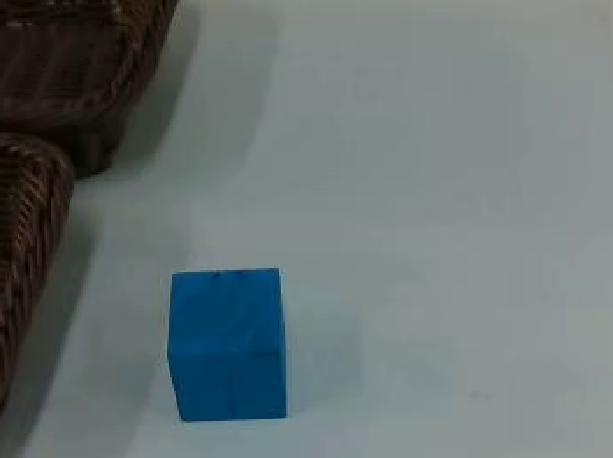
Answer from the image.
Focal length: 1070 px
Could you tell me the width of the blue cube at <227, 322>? 0.049 m
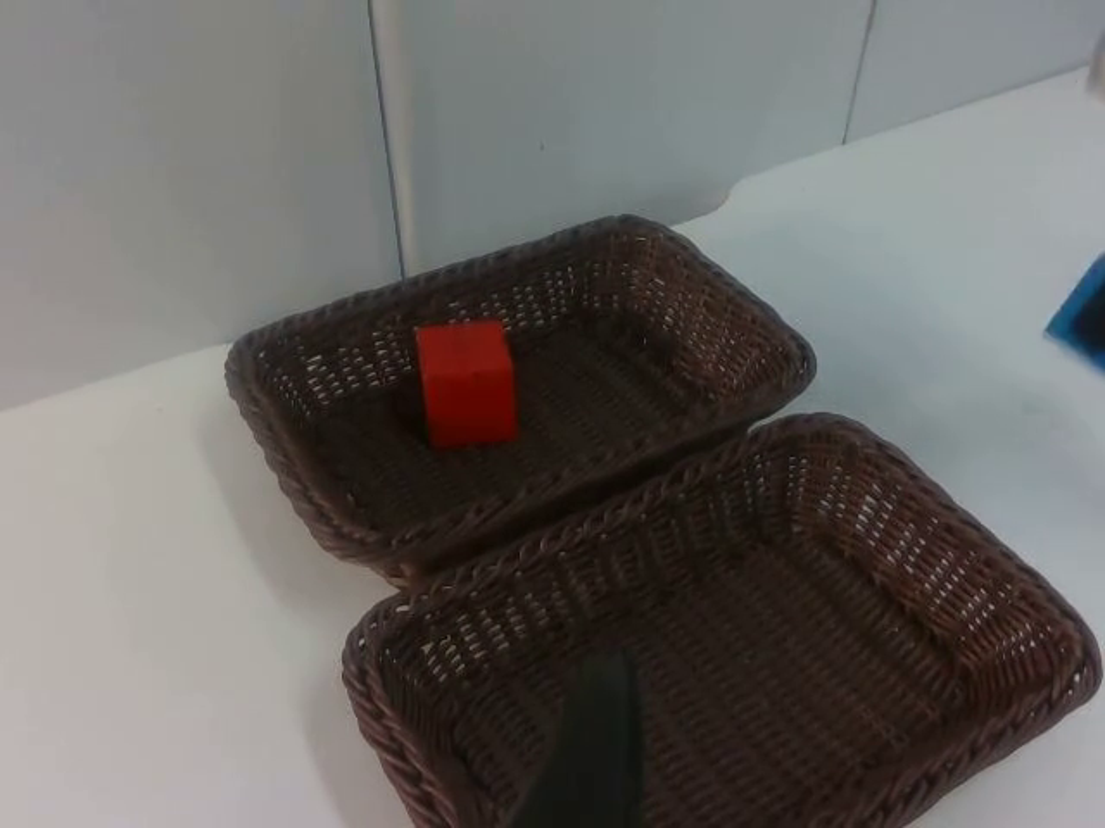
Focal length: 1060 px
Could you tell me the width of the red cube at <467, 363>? 0.048 m
